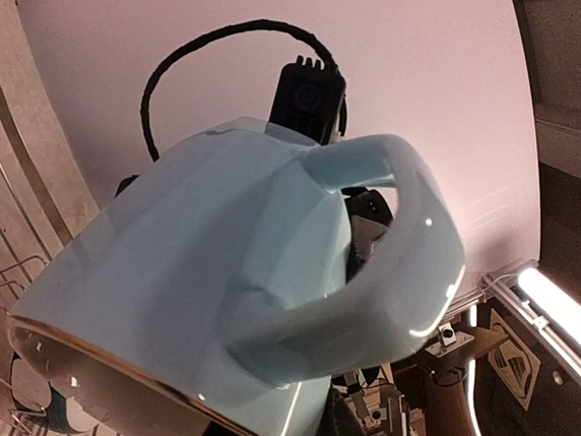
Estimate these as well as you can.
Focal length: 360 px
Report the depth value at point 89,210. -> Around 51.5 cm
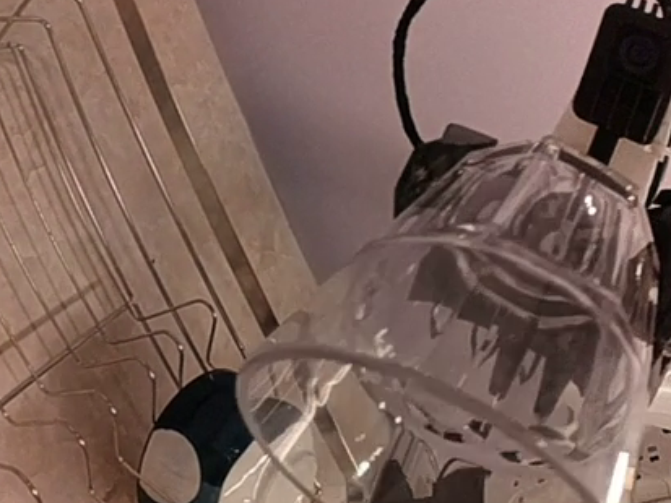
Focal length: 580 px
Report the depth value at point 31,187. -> Around 34.4 cm
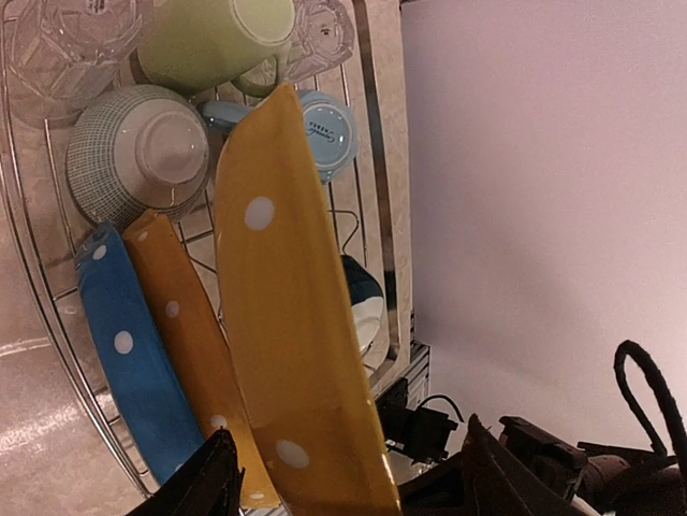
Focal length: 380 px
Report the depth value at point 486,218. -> Around 65.8 cm
